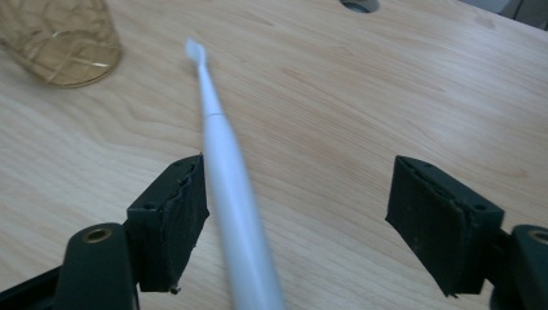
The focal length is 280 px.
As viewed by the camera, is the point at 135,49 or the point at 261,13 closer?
the point at 135,49

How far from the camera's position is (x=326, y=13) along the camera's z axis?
305 mm

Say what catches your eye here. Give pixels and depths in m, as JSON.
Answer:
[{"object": "toothbrush", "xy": [222, 168], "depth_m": 0.174}]

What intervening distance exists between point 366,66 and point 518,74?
0.554 ft

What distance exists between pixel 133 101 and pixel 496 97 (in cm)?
32.5

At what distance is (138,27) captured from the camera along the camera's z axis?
0.256 m

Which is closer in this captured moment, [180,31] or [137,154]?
[137,154]

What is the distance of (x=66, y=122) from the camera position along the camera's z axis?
19.6cm

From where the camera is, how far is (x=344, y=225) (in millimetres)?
181

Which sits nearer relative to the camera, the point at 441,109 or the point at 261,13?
the point at 441,109

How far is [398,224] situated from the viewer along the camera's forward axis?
0.303 feet

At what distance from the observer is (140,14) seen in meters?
0.266

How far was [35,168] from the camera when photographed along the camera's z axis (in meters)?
0.176

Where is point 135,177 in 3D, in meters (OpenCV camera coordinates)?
(-0.089, 0.015, 0.181)

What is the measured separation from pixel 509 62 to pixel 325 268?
308 mm

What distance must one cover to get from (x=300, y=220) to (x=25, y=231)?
15.8 centimetres

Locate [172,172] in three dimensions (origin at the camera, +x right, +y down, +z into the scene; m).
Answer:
(-0.030, 0.005, 0.084)

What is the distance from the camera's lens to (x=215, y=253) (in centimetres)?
16.2
